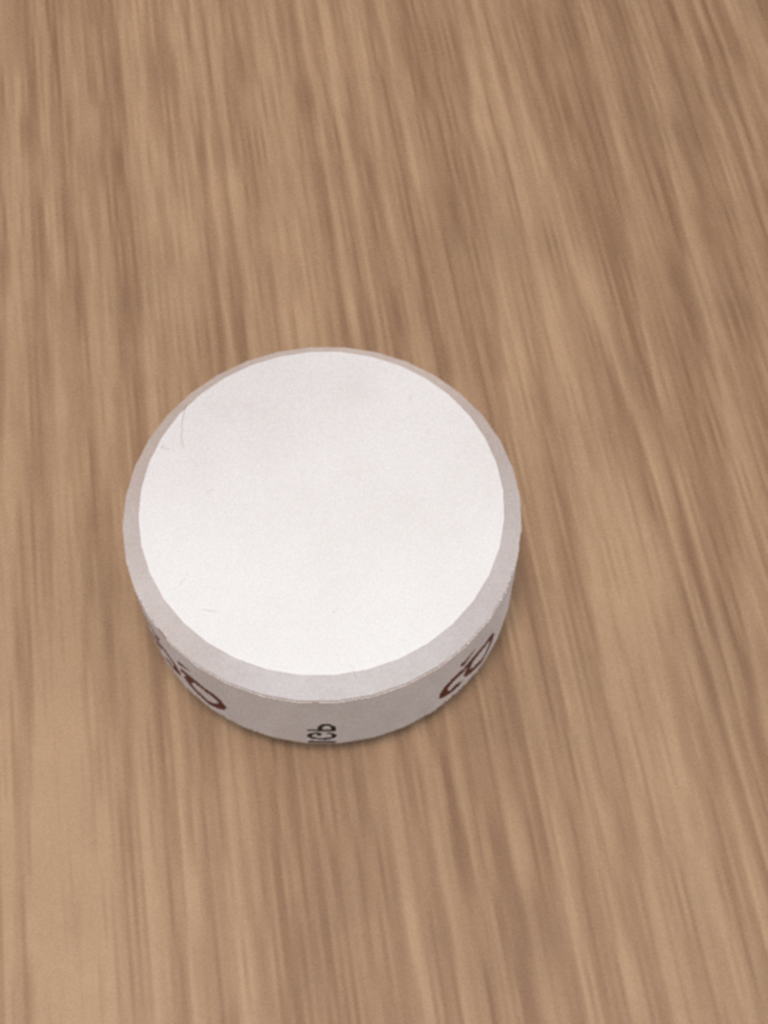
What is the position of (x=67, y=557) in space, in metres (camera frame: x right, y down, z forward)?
(-0.074, 0.011, 0.333)

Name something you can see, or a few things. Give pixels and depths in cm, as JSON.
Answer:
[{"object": "can", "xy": [323, 543], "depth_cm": 29.5}]

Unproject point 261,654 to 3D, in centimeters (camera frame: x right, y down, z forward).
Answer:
(-2.4, 2.9, 28.4)

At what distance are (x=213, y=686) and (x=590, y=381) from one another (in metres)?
0.13

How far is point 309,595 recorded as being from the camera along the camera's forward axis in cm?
29.0

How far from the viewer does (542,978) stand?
0.29m

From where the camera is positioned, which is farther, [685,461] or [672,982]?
[685,461]

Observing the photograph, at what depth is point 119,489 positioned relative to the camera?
1.120ft

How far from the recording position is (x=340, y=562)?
293 millimetres

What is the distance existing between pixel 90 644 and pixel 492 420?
0.363 feet

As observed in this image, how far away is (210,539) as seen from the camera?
0.30m

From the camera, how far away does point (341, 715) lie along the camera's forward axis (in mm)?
292

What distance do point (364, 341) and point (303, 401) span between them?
2.14 inches

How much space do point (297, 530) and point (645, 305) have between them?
0.406 ft

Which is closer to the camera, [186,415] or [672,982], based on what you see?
[672,982]

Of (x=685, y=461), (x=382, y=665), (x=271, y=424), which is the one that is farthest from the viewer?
(x=685, y=461)

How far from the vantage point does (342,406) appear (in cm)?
31.1

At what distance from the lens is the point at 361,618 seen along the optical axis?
11.32 inches
